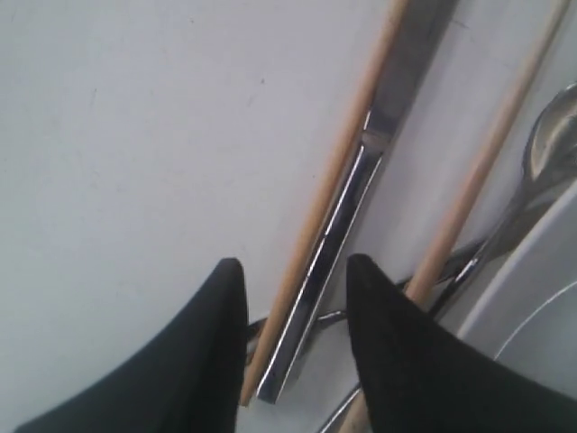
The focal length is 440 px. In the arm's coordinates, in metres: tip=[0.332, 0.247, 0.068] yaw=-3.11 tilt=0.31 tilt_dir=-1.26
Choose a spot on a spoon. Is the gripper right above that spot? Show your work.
Spoon: pixel (552, 133)
Spot straight below the gripper: (296, 269)
Gap right in the picture ≈ 0.096 m
Gap up in the picture ≈ 0.055 m
Picture right, in the arm's axes = (cos(yaw), sin(yaw)) = (cos(-3.11), sin(-3.11)) = (-1.000, -0.032)
Picture up, in the arm's axes = (-sin(yaw), cos(yaw)) = (0.032, -1.000)
Move = gap right × picture right + gap up × picture up = 0.096 × (-1.000, -0.032) + 0.055 × (0.032, -1.000) = (-0.094, -0.058) m
Goal = tip + move = (0.332, 0.247) + (-0.094, -0.058) = (0.238, 0.189) m
Distance to move = √((-0.094)² + (-0.058)²) = 0.110 m
Lined up (within 0.02 m)? 0.110 ≥ 0.02, so no
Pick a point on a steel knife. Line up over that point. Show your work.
Steel knife: pixel (365, 170)
Spot straight below the gripper: (296, 269)
Gap right in the picture ≈ 0.026 m
Gap up in the picture ≈ 0.040 m
Picture right, in the arm's axes = (cos(yaw), sin(yaw)) = (cos(-3.11), sin(-3.11)) = (-1.000, -0.032)
Picture up, in the arm's axes = (-sin(yaw), cos(yaw)) = (0.032, -1.000)
Move = gap right × picture right + gap up × picture up = 0.026 × (-1.000, -0.032) + 0.040 × (0.032, -1.000) = (-0.025, -0.041) m
Goal = tip + move = (0.332, 0.247) + (-0.025, -0.041) = (0.307, 0.206) m
Distance to move = √((-0.025)² + (-0.041)²) = 0.048 m
Lined up before moving (within 0.02 m)? 0.048 ≥ 0.02, so no
